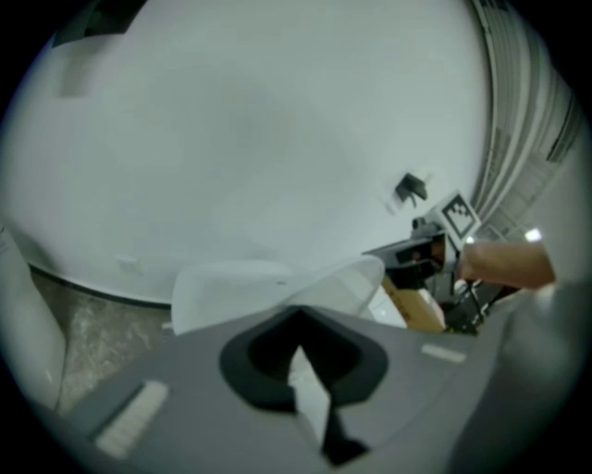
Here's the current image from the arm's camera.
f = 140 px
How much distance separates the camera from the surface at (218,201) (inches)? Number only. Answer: 12.8
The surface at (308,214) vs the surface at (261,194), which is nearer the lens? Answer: surface at (261,194)
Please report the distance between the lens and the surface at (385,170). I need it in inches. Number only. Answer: 17.6
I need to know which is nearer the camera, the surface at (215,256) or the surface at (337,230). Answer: surface at (215,256)
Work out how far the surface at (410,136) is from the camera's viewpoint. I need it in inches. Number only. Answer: 14.5
